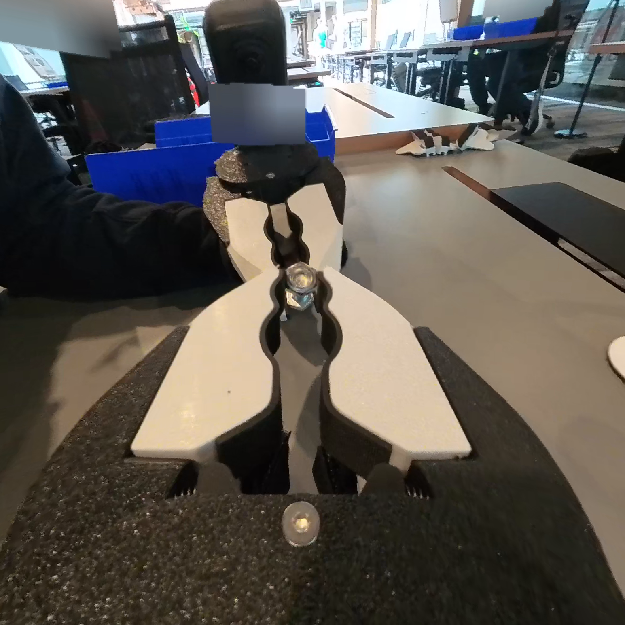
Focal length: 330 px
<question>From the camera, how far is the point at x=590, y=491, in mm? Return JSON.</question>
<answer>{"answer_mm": 156}</answer>
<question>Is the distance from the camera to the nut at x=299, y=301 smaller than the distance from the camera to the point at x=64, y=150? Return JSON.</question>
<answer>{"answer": true}</answer>
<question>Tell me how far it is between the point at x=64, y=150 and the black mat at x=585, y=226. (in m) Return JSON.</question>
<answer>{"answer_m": 4.226}</answer>
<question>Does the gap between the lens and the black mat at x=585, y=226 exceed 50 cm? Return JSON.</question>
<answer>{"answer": false}</answer>
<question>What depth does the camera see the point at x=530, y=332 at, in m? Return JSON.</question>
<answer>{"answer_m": 0.234}</answer>
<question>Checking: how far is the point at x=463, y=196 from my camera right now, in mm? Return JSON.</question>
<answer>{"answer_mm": 428}</answer>
